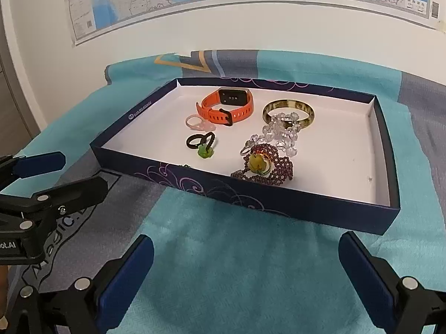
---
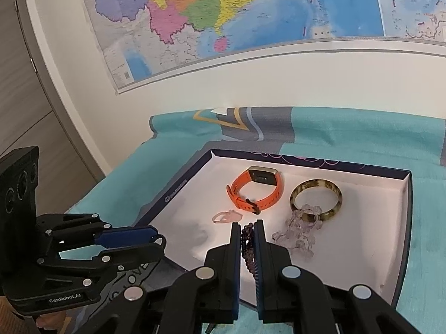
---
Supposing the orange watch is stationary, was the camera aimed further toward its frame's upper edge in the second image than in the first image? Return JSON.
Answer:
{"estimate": "yes"}
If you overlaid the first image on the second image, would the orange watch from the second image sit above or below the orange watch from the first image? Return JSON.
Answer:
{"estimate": "below"}
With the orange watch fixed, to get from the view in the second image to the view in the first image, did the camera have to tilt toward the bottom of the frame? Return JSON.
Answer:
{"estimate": "yes"}
